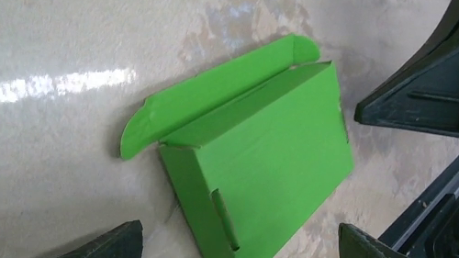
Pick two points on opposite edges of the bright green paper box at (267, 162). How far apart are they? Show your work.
Real size ≈ 10.2 cm
Opposite edges: (202, 75), (308, 217)
Apparent size = √((308 − 202)² + (217 − 75)²) = 177 px
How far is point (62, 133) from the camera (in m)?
0.15
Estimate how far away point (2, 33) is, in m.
0.13
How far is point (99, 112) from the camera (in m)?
0.16
